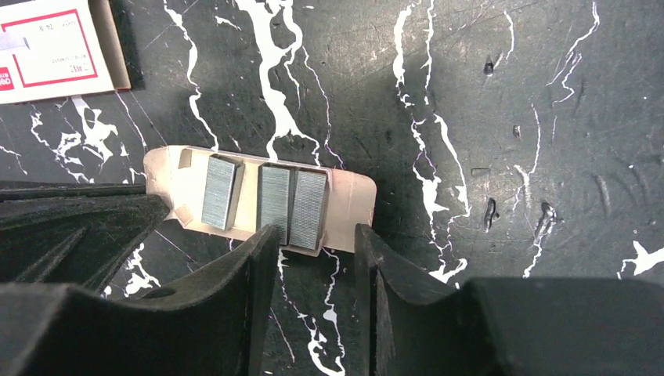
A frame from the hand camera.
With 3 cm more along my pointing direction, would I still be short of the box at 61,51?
Yes.
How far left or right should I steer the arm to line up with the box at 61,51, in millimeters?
108 mm left.
